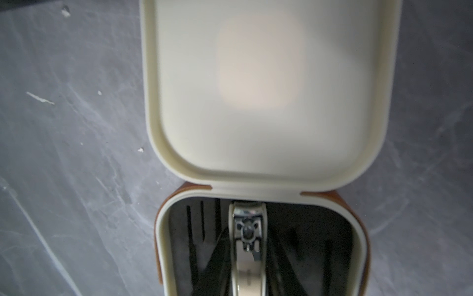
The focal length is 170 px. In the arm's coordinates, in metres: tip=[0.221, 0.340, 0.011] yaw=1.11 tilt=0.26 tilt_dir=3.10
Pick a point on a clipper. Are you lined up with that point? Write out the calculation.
Clipper: pixel (247, 230)
Going straight down, the gripper lands at: (241, 240)
Gap right in the image ≈ 0.005 m
Gap up in the image ≈ 0.018 m
Image right, in the arm's axes = (cos(yaw), sin(yaw)) = (cos(1.11), sin(1.11)) = (0.445, 0.896)
Image up, in the arm's axes = (-sin(yaw), cos(yaw)) = (-0.896, 0.445)
Move = gap right × image right + gap up × image up = 0.005 × (0.445, 0.896) + 0.018 × (-0.896, 0.445) = (-0.014, 0.012) m
New position = tip + move = (0.221, 0.340) + (-0.014, 0.012) = (0.207, 0.352) m
Distance to move = √((-0.014)² + 0.012²) = 0.018 m
Lined up (within 0.02 m)? 0.018 < 0.02, so yes
